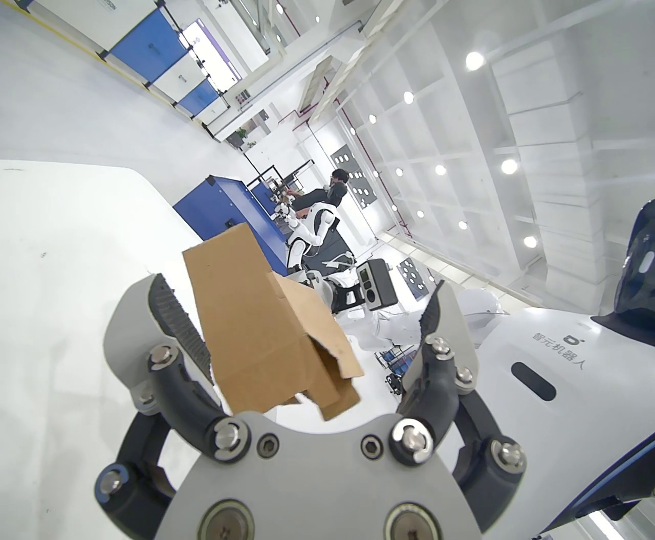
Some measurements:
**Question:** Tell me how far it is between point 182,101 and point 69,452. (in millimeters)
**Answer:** About 6390 millimeters apart.

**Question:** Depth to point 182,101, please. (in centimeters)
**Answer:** Its depth is about 473.8 centimeters.

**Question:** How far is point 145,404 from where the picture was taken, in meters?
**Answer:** Around 0.073 meters.

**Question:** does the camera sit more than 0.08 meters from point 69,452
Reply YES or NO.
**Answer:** YES

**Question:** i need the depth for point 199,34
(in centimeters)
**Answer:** About 429.4 centimeters from the camera.

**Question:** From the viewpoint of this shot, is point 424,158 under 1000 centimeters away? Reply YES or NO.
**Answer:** YES

